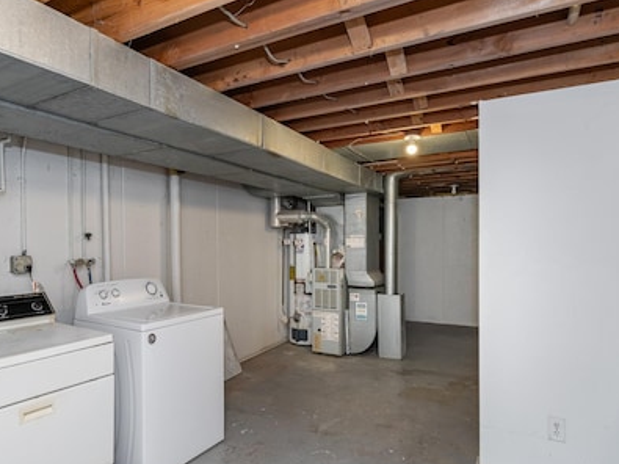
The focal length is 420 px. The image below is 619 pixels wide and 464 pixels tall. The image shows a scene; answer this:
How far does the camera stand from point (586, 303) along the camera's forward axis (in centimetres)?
222

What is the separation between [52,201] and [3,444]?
5.21 feet

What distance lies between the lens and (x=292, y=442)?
2.78 m

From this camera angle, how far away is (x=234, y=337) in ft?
14.7

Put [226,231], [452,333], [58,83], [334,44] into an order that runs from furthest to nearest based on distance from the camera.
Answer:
[452,333]
[226,231]
[334,44]
[58,83]

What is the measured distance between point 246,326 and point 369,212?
6.72 ft

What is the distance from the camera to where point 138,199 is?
3.31m

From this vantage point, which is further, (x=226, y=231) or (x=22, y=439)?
(x=226, y=231)

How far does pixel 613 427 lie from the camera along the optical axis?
217 cm

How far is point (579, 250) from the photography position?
2250 mm

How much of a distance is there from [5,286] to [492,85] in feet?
10.9

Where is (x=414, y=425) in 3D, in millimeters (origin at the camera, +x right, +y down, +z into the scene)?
(750, 1426, 3133)

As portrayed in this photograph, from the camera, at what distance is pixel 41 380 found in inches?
64.7

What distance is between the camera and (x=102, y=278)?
2.92m

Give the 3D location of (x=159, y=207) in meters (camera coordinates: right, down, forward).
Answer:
(-1.34, -0.21, 3.52)

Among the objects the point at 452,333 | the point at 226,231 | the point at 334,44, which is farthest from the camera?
the point at 452,333

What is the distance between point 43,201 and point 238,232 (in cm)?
236

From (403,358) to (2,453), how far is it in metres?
4.22

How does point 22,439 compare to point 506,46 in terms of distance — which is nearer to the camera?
point 22,439

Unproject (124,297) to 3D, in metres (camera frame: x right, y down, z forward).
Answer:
(-1.26, 0.44, 2.68)

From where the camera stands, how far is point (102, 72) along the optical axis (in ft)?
5.47

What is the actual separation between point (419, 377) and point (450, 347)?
146cm
